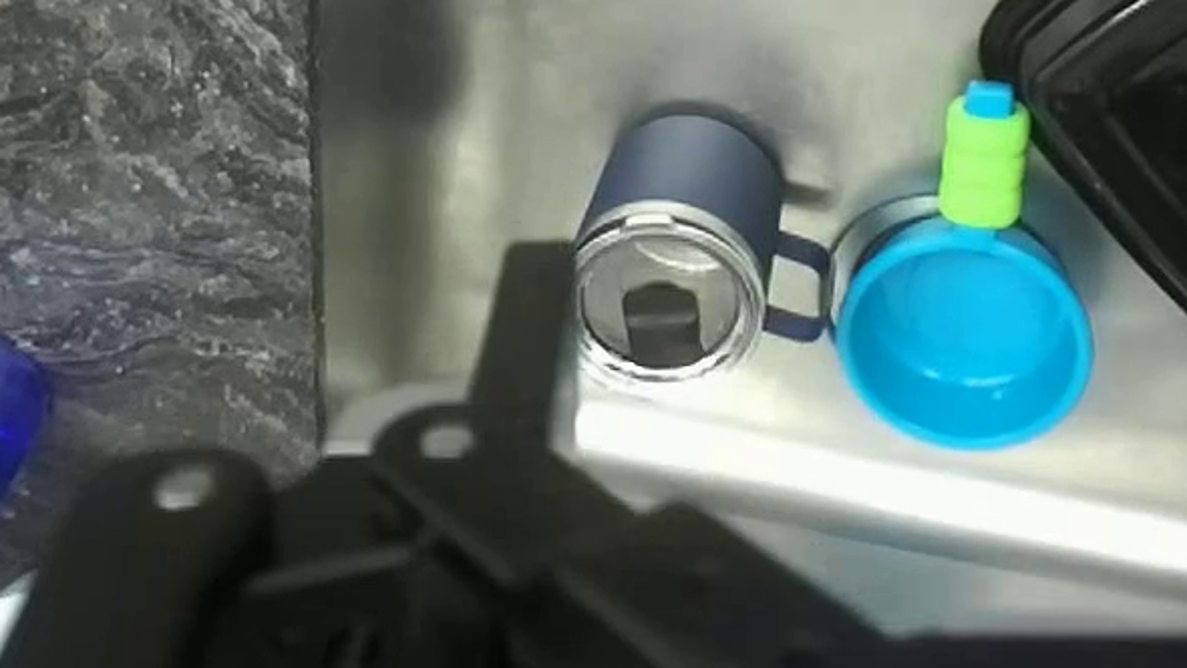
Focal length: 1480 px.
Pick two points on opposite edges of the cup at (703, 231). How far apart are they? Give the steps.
True size ≈ 12.1 cm
Edge pixels: (703, 115), (703, 375)
Apparent size = 375 - 115 = 260 px
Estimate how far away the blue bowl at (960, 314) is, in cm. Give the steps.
True size ≈ 12.0 cm
Edge pixels: (838, 317), (1092, 353)
Apparent size = √((1092 - 838)² + (353 - 317)²) = 257 px
Distance from the camera = focal length · true size / apparent size = 1480 · 12.0 / 257 = 69.1 cm
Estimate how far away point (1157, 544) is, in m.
0.77
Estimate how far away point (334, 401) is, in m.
0.67
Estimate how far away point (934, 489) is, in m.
0.78
